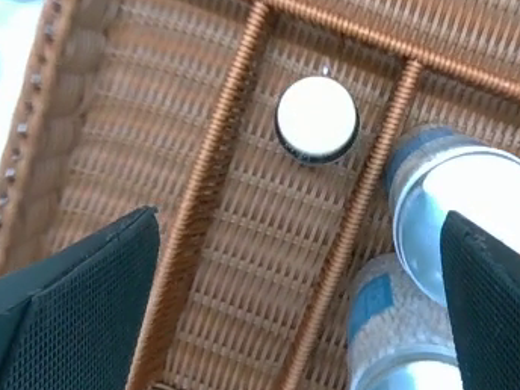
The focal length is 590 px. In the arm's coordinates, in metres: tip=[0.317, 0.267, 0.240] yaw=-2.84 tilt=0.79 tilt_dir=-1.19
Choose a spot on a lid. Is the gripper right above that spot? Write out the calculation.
Lid: pixel (316, 118)
Where the gripper would land: (340, 150)
Offset right in the picture: about -0.001 m
Offset up in the picture: about 0.024 m
Picture right, in the arm's axes = (cos(yaw), sin(yaw)) = (cos(-2.84), sin(-2.84)) = (-0.955, -0.297)
Picture up, in the arm's axes = (-sin(yaw), cos(yaw)) = (0.297, -0.955)
Move = offset right * picture right + offset up * picture up = -0.001 * (-0.955, -0.297) + 0.024 * (0.297, -0.955) = (0.008, -0.023) m
New position = tip + move = (0.317, 0.267) + (0.008, -0.023) = (0.325, 0.244) m
Distance to move = sqrt(0.008^2 + (-0.023)^2) = 0.024 m
Lined up (within 0.02 m)? 0.024 >= 0.02, so no
